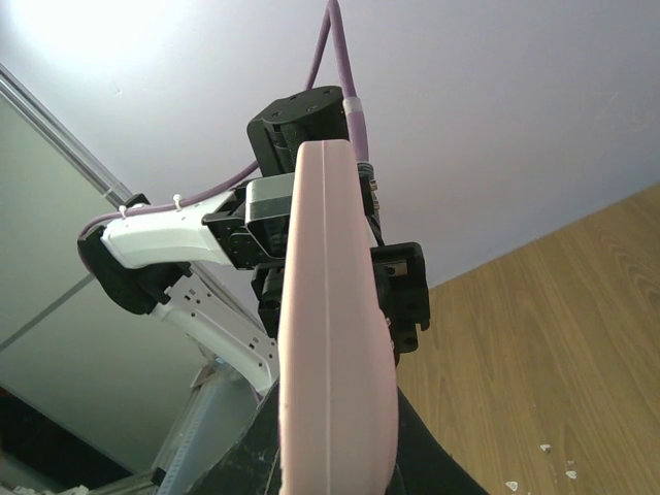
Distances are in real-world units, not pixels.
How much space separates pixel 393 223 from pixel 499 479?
447 mm

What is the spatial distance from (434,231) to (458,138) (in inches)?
6.97

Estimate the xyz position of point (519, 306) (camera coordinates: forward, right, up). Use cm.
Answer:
(58.8, 27.5, -8.5)

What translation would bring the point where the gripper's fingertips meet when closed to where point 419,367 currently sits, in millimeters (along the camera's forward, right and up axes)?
(527, 135, -150)

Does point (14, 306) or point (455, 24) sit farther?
point (14, 306)

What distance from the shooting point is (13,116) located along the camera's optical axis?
0.769 meters

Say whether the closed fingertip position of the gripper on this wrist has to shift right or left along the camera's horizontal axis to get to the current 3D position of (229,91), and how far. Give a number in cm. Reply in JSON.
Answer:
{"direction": "left", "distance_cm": 17.1}

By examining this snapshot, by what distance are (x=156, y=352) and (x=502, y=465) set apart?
0.949 metres

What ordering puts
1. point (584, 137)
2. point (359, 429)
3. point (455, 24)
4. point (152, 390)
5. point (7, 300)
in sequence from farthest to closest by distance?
point (152, 390)
point (7, 300)
point (584, 137)
point (455, 24)
point (359, 429)

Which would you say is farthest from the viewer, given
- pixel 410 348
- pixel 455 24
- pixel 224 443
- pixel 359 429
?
pixel 224 443

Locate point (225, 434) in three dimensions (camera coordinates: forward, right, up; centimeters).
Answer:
(88.5, -23.5, -40.9)

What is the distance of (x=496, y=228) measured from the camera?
731mm

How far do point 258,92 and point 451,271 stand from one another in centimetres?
48.6

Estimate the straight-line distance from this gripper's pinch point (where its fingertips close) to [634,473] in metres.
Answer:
0.413

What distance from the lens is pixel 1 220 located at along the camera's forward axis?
2.993 feet

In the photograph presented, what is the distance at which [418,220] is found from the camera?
0.747 meters

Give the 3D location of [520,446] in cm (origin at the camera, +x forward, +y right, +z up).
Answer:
(43.7, 20.6, -21.5)

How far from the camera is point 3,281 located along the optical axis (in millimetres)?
1014

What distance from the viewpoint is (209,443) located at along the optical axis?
34.11 inches

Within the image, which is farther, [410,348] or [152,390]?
[152,390]

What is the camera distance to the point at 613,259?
21.51 inches

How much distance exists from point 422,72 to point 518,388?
465 millimetres

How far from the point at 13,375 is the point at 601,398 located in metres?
1.526

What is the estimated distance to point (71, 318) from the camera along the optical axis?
3.530ft

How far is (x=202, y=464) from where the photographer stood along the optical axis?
830 mm

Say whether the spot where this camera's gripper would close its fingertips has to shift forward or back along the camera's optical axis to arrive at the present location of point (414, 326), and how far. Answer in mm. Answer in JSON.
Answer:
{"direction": "forward", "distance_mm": 154}
